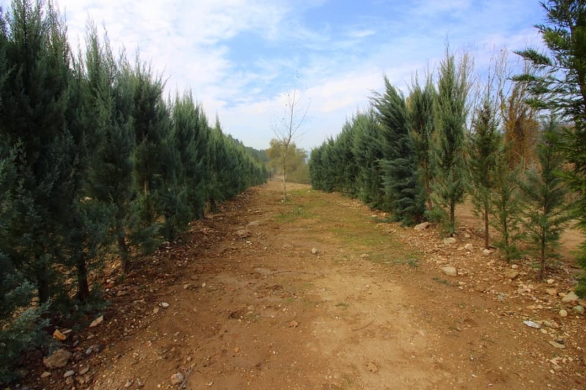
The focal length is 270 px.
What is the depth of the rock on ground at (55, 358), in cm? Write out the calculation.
Endpoints: (46, 367), (69, 351)
True size: about 26.9 cm
Size in the image = sqrt((69 - 46)^2 + (367 - 351)^2) = 28 px
Distance from the camera = focal length * true size / size in the image = 270 * 26.9 / 28 = 259.4 cm
